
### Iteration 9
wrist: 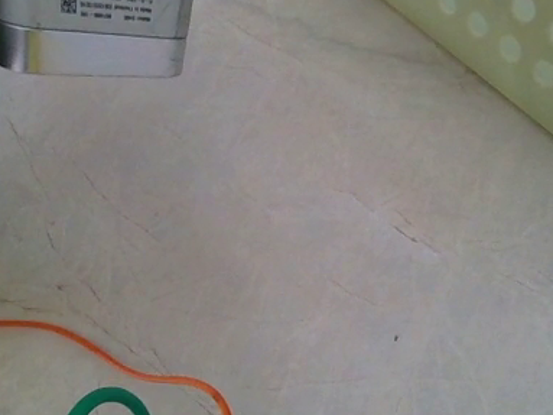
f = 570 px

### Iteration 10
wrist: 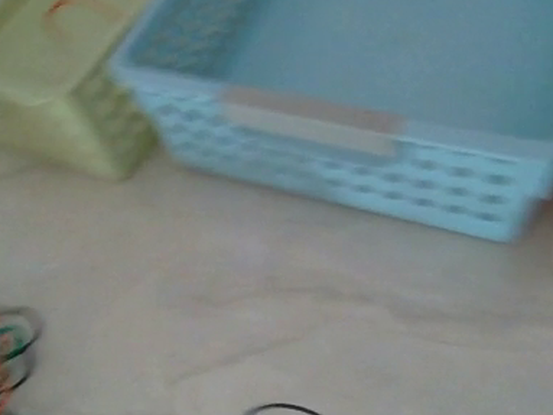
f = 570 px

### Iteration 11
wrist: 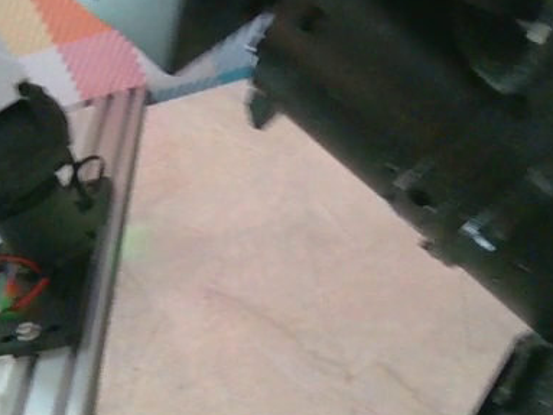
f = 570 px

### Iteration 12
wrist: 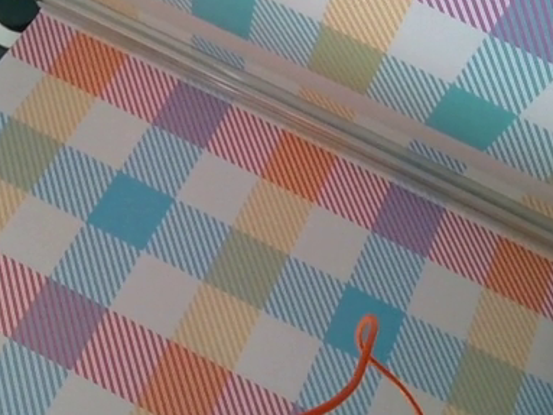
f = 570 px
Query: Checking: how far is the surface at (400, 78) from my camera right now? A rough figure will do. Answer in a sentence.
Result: The distance from the camera to the surface at (400, 78) is 73 cm.
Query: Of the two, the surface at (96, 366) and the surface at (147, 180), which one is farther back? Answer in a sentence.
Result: Out of the surface at (96, 366) and the surface at (147, 180), the one further from the camera is the surface at (147, 180).
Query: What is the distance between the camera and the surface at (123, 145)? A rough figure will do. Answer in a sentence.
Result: The distance between the camera and the surface at (123, 145) comes out to 80 cm.
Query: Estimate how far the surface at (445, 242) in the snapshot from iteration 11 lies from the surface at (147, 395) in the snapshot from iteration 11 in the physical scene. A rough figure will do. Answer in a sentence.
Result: A straight line from the surface at (147, 395) in the snapshot from iteration 11 to the surface at (445, 242) in the snapshot from iteration 11 would be 24 cm long.
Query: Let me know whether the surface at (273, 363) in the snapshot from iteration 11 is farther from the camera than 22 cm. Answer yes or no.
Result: Yes.
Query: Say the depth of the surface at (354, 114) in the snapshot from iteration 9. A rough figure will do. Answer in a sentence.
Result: The surface at (354, 114) in the snapshot from iteration 9 is at a depth of 21 cm.
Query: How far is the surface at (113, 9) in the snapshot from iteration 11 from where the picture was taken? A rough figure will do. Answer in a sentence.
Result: Relative to the camera, the surface at (113, 9) in the snapshot from iteration 11 sits at a depth of 14 cm.
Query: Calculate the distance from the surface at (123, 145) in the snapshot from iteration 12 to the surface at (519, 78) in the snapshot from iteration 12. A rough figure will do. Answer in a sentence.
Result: The Euclidean distance from the surface at (123, 145) in the snapshot from iteration 12 to the surface at (519, 78) in the snapshot from iteration 12 measures 51 cm.
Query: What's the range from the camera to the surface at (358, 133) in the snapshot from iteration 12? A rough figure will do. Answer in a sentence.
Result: The distance between the camera and the surface at (358, 133) in the snapshot from iteration 12 comes out to 83 cm.
